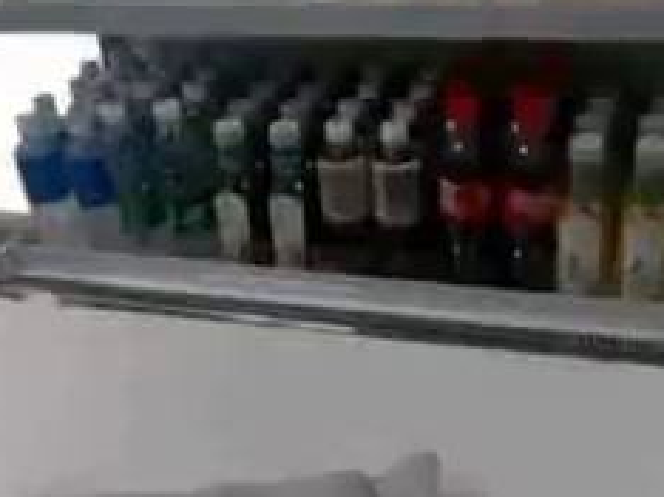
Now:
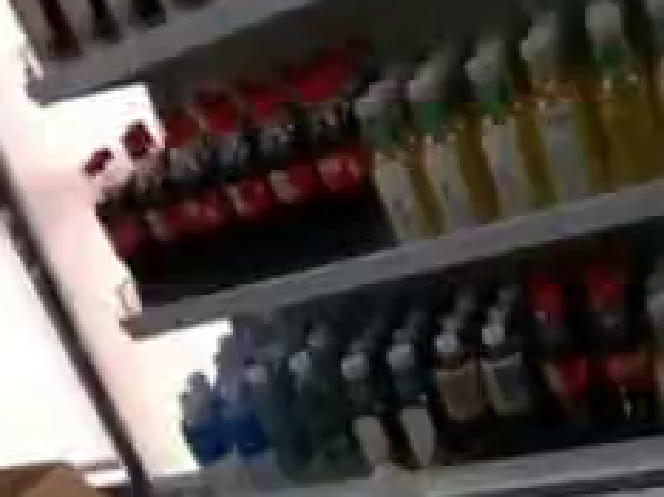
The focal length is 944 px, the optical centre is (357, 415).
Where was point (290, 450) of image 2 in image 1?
[137, 211]
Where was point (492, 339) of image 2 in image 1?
[390, 138]
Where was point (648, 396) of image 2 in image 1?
[543, 246]
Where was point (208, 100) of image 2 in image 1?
out of view
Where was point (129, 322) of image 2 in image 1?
out of view
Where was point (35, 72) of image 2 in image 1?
out of view
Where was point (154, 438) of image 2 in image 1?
out of view
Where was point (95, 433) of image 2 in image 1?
out of view
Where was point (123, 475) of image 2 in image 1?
out of view
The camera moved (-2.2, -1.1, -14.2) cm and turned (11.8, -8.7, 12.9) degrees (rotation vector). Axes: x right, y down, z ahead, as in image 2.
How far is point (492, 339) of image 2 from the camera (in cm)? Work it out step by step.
Same point in image 1: (390, 138)
Lens distortion: small
With the camera's turn undone = (390, 138) rotated by (-11.8, 8.7, -12.9) degrees = (491, 320)
Disparity in y = 320 - 339 = -19 px
Pixels from centre = 320 - 415 = -95 px
Depth = (focal length · move down - pixels from centre · move ahead) / disparity = (944 · (-1.1) - (-95) · (-14.2)) / (-19) = (-1038.4 - 1349) / (-19) = -2387.4 / (-19) = 125.7 cm
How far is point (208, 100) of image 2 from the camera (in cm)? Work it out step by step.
Same point in image 1: out of view, so can't triangulate
Depth ≈ 144.1 cm
